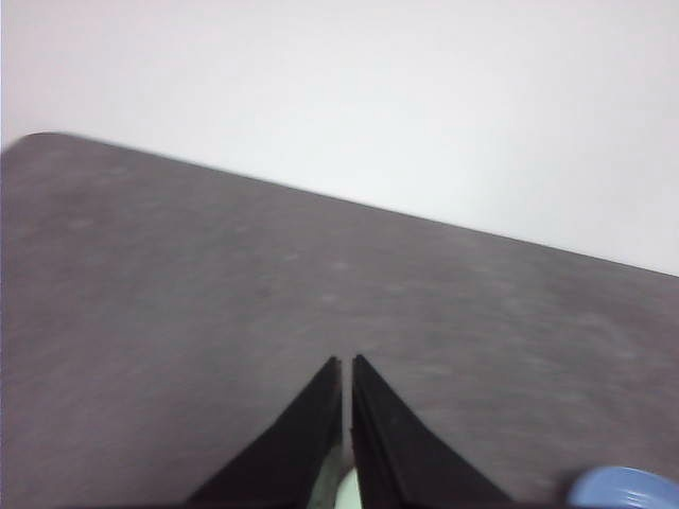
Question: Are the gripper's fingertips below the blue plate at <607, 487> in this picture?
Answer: no

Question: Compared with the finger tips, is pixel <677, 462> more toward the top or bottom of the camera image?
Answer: bottom

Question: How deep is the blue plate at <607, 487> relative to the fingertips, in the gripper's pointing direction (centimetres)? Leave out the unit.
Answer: 23

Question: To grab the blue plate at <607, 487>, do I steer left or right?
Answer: right

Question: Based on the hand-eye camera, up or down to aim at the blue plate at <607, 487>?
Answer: down

